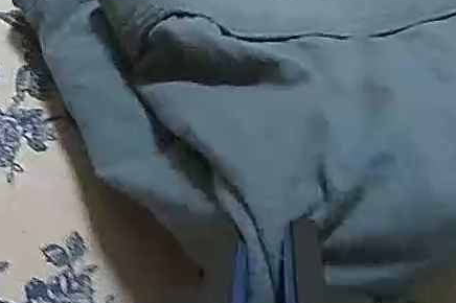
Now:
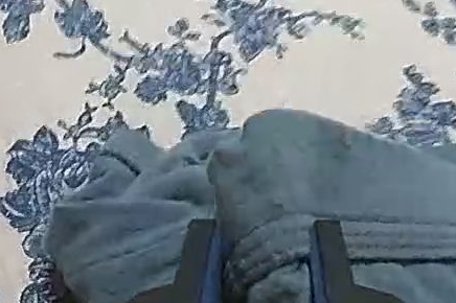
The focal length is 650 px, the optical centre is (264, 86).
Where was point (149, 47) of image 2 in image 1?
out of view
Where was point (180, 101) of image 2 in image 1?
out of view
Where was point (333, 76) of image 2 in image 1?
out of view
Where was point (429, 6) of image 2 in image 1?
out of view
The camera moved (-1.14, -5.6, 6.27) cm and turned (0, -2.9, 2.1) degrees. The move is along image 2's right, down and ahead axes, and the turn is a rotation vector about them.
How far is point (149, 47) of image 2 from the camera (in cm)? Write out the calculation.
Same point in image 1: out of view, so can't triangulate
Depth ≈ 22.2 cm
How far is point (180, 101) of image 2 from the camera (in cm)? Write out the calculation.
Same point in image 1: out of view, so can't triangulate
Depth ≈ 20.6 cm
